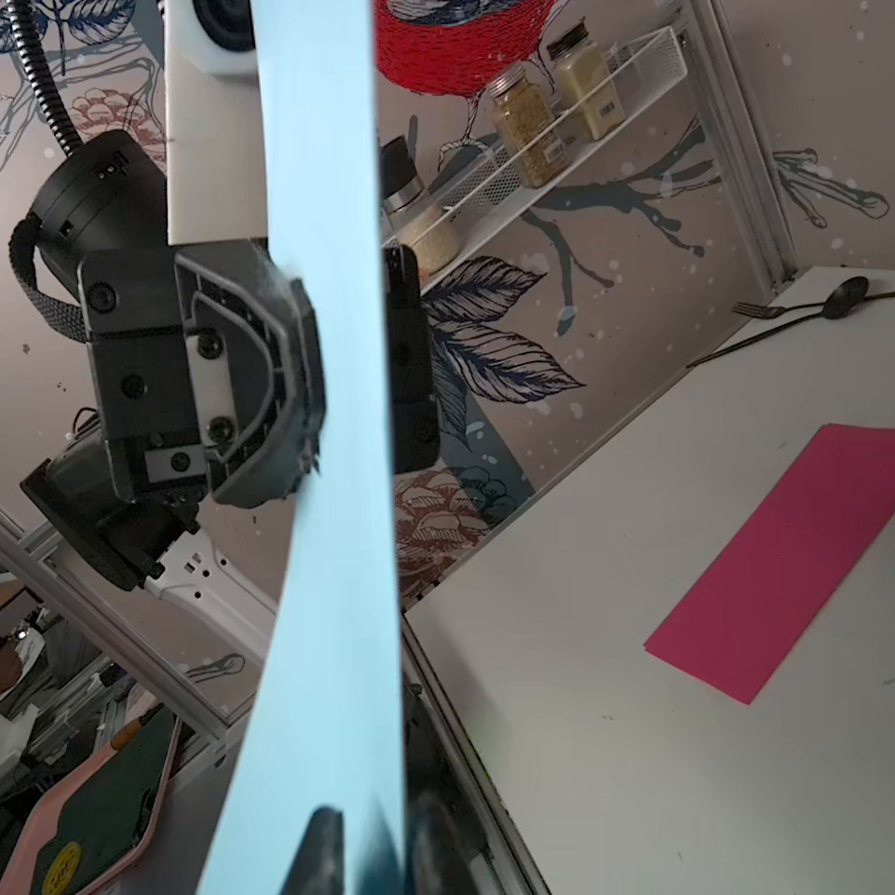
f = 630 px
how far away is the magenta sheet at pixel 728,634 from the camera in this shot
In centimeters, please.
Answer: Roughly 54.6 cm from the viewpoint.
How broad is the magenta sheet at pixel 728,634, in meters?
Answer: Somewhere near 0.097 m.
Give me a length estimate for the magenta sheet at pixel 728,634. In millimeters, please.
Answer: It measures roughly 296 mm.
